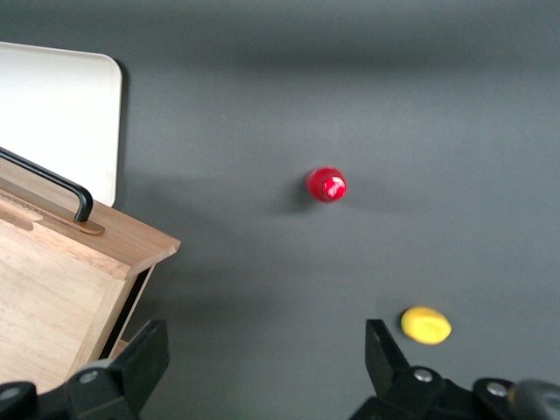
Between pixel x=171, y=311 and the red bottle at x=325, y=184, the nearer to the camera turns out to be the red bottle at x=325, y=184.
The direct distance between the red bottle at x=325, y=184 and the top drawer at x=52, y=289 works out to thirty-four centimetres.
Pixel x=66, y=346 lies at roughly thirty-nine centimetres from the camera.
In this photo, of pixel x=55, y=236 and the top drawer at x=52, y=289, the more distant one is the top drawer at x=52, y=289.
